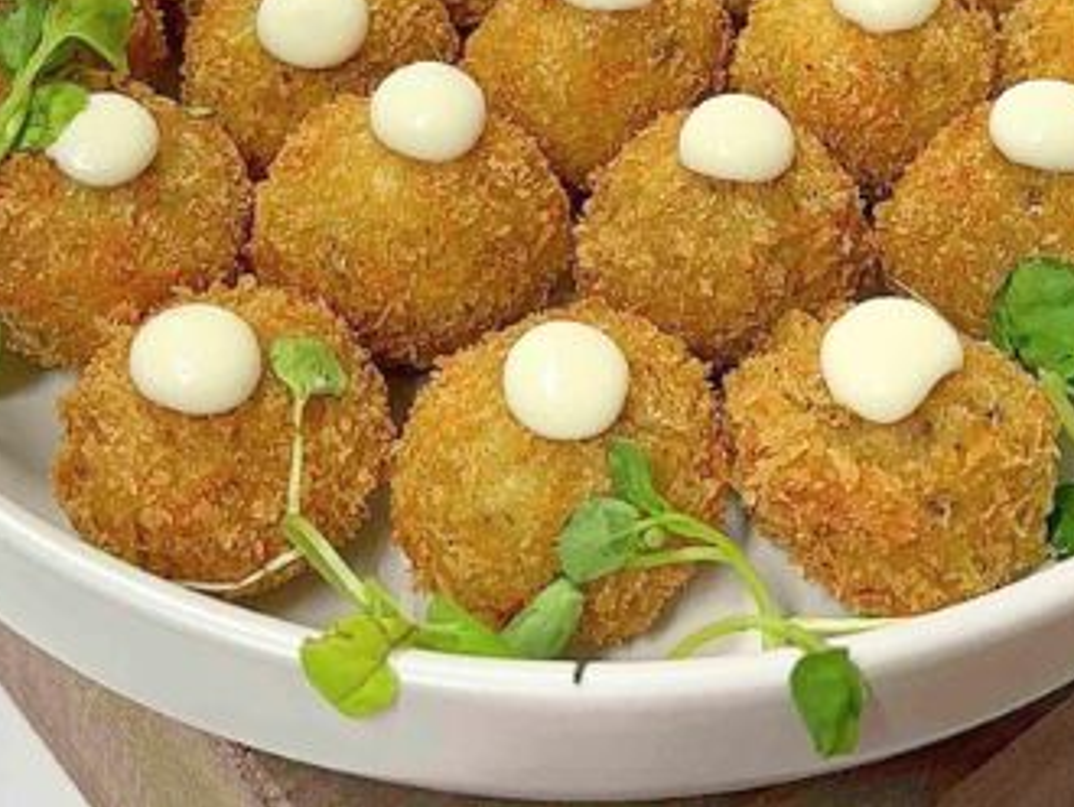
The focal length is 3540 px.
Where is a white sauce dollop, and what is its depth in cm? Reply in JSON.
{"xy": [886, 356], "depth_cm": 42.4}
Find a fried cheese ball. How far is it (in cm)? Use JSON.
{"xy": [541, 479], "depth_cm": 41.7}
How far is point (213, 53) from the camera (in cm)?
47.0
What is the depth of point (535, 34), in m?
0.469
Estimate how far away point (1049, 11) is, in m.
0.479
